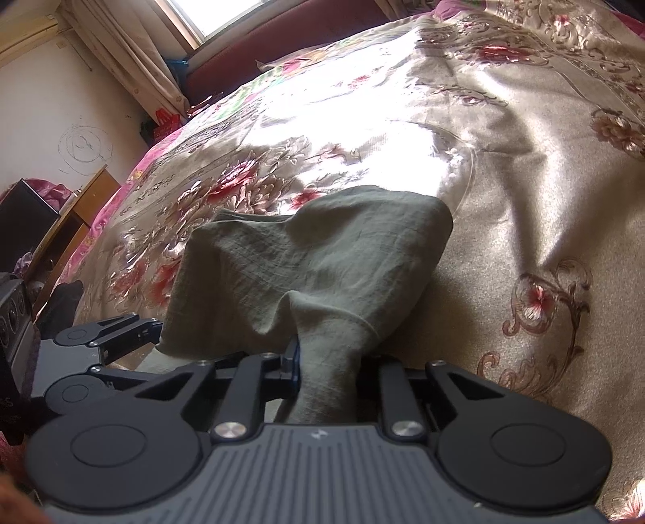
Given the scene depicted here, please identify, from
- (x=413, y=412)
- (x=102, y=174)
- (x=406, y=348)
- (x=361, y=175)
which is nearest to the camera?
(x=413, y=412)

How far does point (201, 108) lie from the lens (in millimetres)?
1805

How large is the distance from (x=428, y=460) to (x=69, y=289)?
749 millimetres

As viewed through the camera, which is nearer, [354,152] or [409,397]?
[409,397]

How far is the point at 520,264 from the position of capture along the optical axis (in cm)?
13.9

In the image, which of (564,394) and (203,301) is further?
(203,301)

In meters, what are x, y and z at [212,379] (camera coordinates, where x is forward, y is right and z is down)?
(0.083, -0.033, 0.033)

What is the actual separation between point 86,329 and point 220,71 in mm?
2333

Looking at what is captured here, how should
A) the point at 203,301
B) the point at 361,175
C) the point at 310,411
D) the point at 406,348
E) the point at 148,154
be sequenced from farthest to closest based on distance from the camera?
the point at 148,154, the point at 361,175, the point at 203,301, the point at 406,348, the point at 310,411

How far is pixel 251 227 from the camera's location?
0.184 meters

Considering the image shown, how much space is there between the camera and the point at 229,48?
1.705m

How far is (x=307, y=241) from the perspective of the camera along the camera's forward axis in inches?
6.52

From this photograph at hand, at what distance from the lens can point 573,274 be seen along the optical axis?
120 mm

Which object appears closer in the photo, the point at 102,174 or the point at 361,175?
the point at 361,175

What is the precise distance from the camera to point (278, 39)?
161.2 cm

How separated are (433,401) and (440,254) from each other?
7.1 centimetres

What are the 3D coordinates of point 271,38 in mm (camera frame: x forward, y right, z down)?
(1619, -338, -1633)

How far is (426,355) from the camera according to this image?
5.47 inches

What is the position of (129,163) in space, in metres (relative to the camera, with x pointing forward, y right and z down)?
(2.072, -1.630, -0.932)

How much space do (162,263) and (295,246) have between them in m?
0.271

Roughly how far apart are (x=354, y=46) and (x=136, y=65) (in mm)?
2129

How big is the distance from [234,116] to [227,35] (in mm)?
1731

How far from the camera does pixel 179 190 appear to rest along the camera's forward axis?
53.6 centimetres
